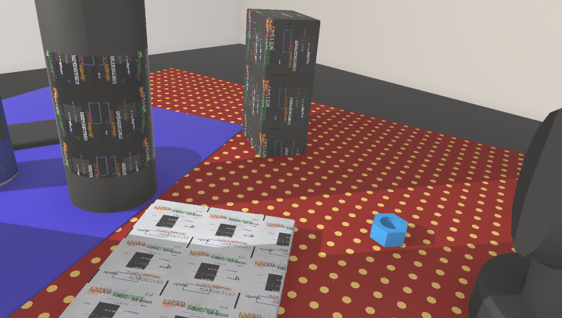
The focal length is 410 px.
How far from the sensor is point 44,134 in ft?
1.750

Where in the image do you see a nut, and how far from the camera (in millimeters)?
(388, 234), 383 millimeters

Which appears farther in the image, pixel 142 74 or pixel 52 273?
pixel 142 74

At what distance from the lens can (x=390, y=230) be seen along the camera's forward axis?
387 mm

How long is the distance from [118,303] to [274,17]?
34.7cm

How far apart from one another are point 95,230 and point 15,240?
0.210 feet

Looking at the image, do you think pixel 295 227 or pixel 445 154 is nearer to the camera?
pixel 295 227

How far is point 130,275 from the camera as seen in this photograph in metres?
0.308

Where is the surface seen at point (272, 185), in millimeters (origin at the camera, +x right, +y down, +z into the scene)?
(-11, 32, 479)

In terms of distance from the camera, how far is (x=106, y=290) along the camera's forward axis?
293mm

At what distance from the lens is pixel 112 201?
39.8 cm

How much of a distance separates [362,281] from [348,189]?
0.157 m

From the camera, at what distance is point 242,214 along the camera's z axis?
1.284 ft

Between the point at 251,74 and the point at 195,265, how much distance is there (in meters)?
0.300

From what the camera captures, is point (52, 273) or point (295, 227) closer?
point (52, 273)

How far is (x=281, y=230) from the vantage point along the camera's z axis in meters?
0.374

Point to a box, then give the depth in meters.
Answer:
[278, 80], 0.502 meters

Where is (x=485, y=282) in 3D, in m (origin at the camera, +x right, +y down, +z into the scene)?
(0.154, 0.093, 0.305)

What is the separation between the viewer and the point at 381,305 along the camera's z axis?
323mm
